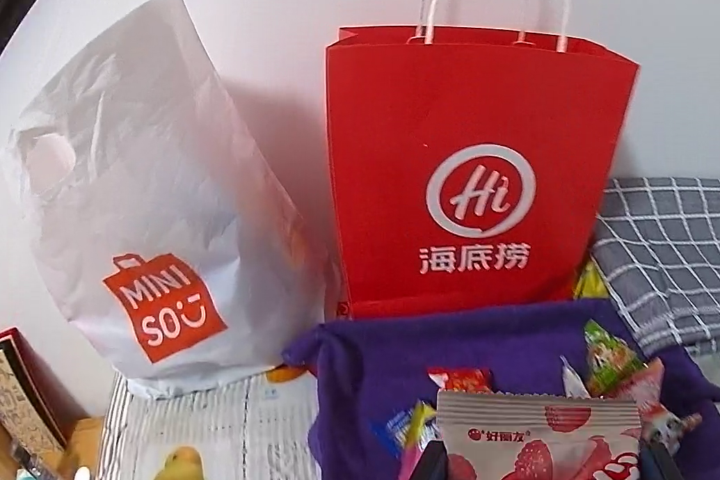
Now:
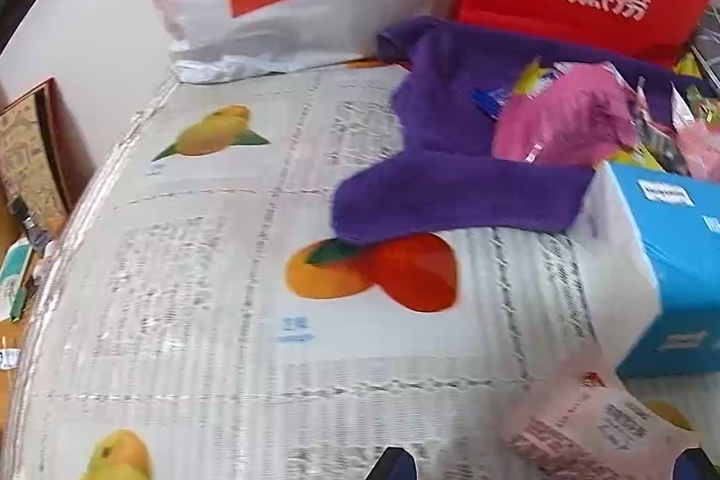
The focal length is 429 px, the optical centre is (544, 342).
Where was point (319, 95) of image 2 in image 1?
[250, 435]
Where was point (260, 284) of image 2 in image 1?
out of view
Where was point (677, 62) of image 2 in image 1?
[576, 284]
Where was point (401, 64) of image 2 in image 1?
[311, 372]
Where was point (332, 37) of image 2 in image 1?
[244, 361]
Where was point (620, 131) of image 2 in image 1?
out of view
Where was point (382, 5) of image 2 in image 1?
[275, 327]
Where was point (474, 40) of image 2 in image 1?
[369, 336]
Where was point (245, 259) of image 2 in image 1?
out of view
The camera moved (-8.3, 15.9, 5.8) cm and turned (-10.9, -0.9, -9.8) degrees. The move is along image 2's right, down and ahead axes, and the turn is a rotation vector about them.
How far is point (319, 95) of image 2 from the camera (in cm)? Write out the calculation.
Same point in image 1: (250, 435)
Lens distortion: too large to triangulate
Depth by eye: about 24.6 cm
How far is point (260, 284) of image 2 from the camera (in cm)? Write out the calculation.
Same point in image 1: out of view, so can't triangulate
Depth by eye: about 16.5 cm
